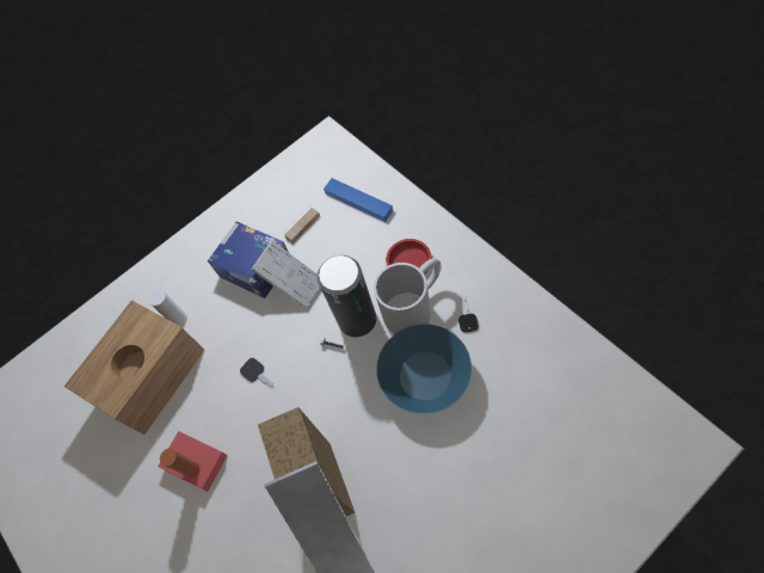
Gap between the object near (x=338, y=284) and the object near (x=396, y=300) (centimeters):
0.7
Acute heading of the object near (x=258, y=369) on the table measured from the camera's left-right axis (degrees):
39
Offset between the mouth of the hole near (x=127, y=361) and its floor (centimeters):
2.4
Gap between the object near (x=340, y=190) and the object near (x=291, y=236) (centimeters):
3.4
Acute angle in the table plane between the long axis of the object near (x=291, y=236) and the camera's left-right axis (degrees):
50
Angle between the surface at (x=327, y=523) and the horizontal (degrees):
57
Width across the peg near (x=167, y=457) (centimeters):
1.9
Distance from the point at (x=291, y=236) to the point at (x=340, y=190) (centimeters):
10.2
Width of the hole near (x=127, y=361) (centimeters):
4.4
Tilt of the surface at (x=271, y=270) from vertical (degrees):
52
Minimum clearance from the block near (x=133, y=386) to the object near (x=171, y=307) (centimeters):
0.7
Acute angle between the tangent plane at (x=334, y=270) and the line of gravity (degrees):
90
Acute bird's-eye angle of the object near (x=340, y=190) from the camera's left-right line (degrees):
33
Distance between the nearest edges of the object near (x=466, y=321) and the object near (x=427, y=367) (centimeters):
3.4
